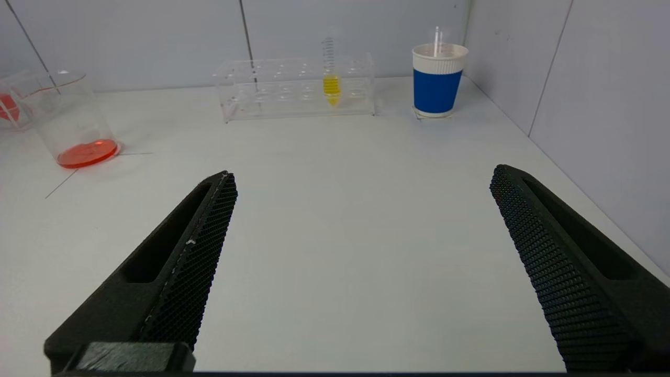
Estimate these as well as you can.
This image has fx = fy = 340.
Q1. what is distance of the worktop located at x=335, y=220 to the camera
In centimetres, please.
A1. 33.6 cm

Q2. How far away does the yellow tube located at x=331, y=79 sit from the point where this was shot (centimetres)?
A2. 50.9 cm

Q3. What is the depth value of the spot at pixel x=444, y=344 (centimetres)?
A3. 22.9 cm

